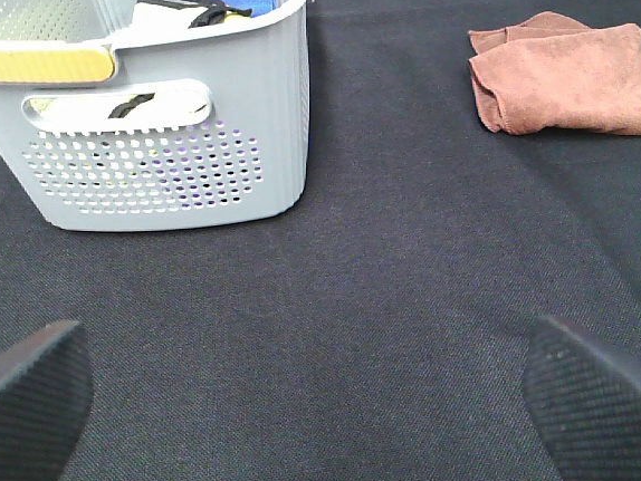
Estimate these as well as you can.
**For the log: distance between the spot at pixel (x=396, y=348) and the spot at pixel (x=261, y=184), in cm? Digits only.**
15.8

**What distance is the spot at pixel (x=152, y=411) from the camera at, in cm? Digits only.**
36.8

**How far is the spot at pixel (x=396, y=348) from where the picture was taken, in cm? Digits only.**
38.8

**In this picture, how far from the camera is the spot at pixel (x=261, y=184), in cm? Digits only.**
42.4

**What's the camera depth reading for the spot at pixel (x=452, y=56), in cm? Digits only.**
60.3

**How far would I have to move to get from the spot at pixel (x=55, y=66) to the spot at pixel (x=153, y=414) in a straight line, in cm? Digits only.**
22.5

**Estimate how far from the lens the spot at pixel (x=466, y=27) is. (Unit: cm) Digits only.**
63.4

